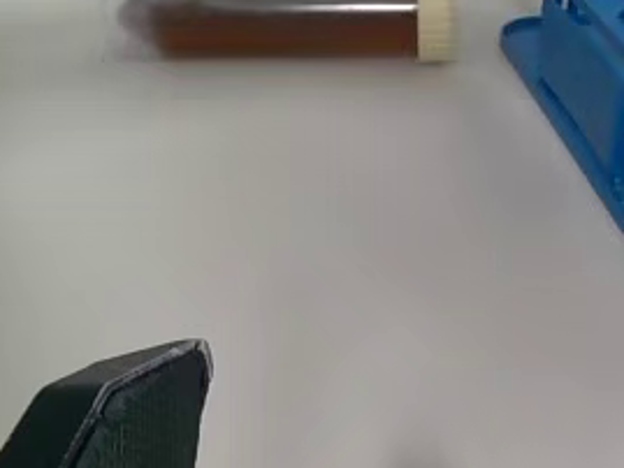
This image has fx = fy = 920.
In the comparison between the point at x=581, y=369 and the point at x=453, y=128, the closer to the camera is the point at x=581, y=369.
The depth of the point at x=532, y=422 is 18.6 cm.
Between the point at x=571, y=211 and the point at x=121, y=8, the one more in the foreground is the point at x=571, y=211.
As the crow flies, the point at x=581, y=369 to the point at x=520, y=158 is 9.4 cm.
The point at x=520, y=158 is at a depth of 27.6 cm.
In this image, the depth of the point at x=532, y=198 is roughly 25.8 cm.
distance from the point at x=571, y=211 to the point at x=532, y=198 is roughly 1.2 cm
